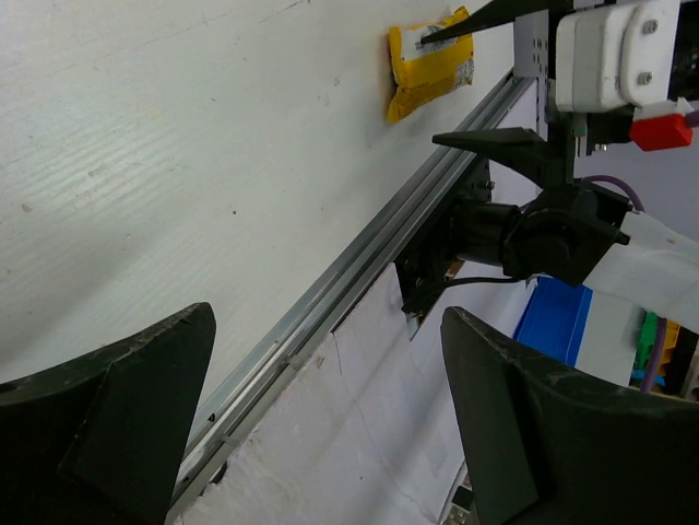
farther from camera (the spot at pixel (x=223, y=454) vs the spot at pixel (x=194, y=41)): the spot at pixel (x=223, y=454)
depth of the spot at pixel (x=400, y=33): 29.4 cm
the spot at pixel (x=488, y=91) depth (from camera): 47.2 cm
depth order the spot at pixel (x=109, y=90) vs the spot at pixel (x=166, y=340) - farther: the spot at pixel (x=109, y=90)
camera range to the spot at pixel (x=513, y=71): 56.3 cm
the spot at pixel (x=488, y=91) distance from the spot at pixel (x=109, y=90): 41.5 cm
